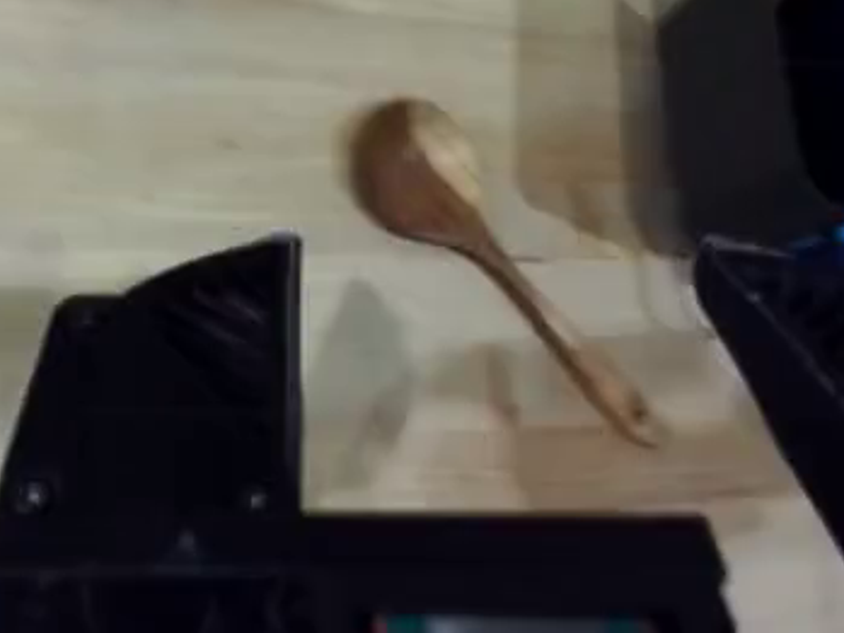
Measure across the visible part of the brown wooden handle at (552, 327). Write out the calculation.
Actual span ≈ 14.8 cm
Edge pixels: (482, 251), (658, 443)
Apparent span = sqrt((658 - 482)^2 + (443 - 251)^2) = 260 px
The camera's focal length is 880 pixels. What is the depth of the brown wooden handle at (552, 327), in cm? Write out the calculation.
Depth = focal length * actual span / apparent span = 880 * 14.8 / 260 = 50.1 cm
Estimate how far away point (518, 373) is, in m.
0.47
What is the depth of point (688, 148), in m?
0.47
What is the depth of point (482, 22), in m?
0.51
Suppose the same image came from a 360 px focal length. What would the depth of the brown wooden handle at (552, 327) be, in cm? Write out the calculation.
Depth = focal length * actual span / apparent span = 360 * 14.8 / 260 = 20.5 cm
